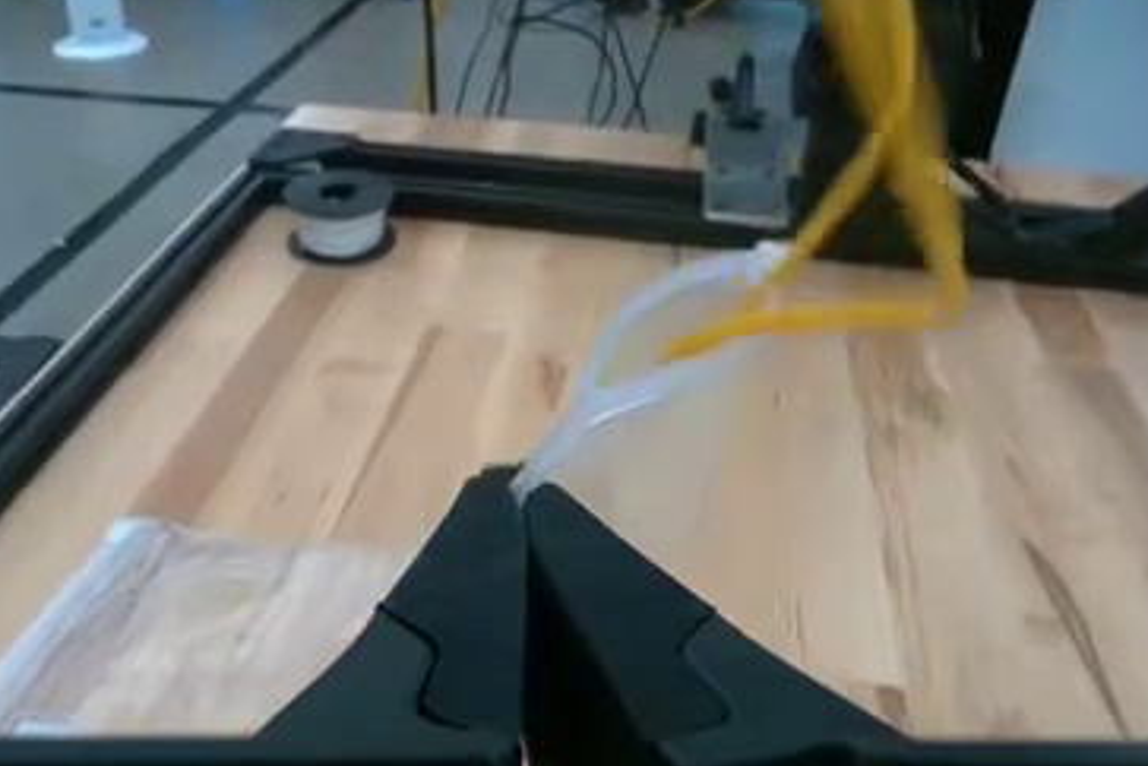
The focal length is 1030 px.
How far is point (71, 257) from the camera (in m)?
2.263
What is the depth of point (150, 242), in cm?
232.0
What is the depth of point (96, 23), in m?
3.427
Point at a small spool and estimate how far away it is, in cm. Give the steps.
Position in the image: (343, 235)
Opposite edges: (298, 218), (384, 218)
Size in the image = 384 − 298 = 86 px
Real size ≈ 5.1 cm
Distance from the camera = focal length × real size ÷ size in the image = 1030 × 5.1 ÷ 86 = 61.1 cm
